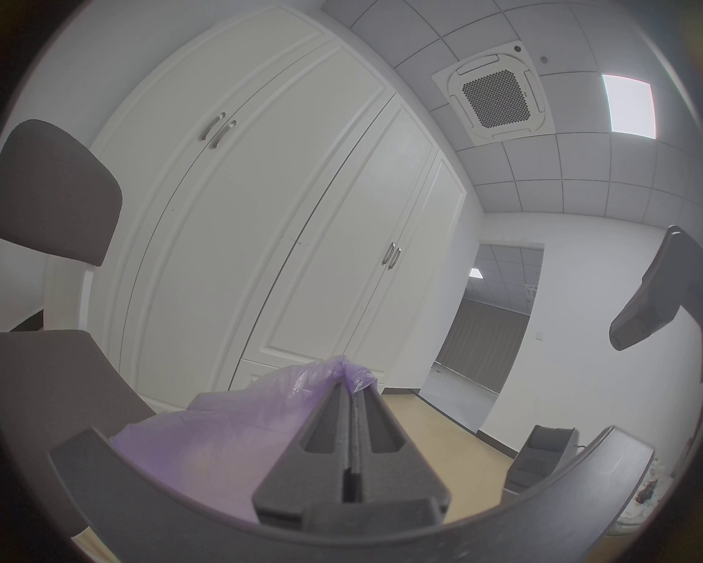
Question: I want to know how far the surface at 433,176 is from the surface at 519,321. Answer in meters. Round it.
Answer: Somewhere around 6.7 m.

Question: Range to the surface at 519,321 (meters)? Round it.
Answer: Approximately 4.9 m.

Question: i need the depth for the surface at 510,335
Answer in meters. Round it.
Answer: Its depth is about 4.9 m.

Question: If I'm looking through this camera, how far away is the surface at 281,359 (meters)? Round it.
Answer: I'd estimate 0.6 m.

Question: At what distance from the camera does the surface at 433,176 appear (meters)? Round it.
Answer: Roughly 0.9 m from the viewpoint.

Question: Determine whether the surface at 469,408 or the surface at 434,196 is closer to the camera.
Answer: The surface at 434,196, it seems.

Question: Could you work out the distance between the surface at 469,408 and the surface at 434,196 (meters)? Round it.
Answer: Approximately 3.3 m.

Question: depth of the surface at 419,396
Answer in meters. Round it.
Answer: About 2.3 m from the camera.

